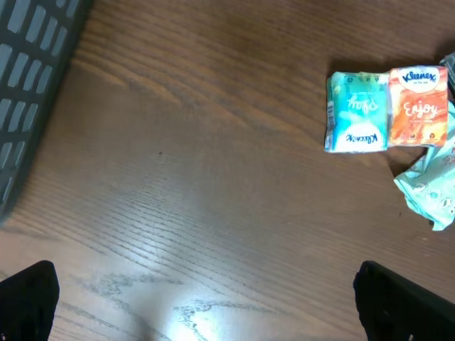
To face the orange Kleenex pack at (416, 81) head-on, the hand should translate 7.7 in right and 0.9 in up.
Horizontally, the teal wipes packet at (435, 184) is offset from the gripper to the right.
Along the gripper's pointing direction, the orange Kleenex pack at (416, 81) lies ahead of the fingertips by 8.6 in.
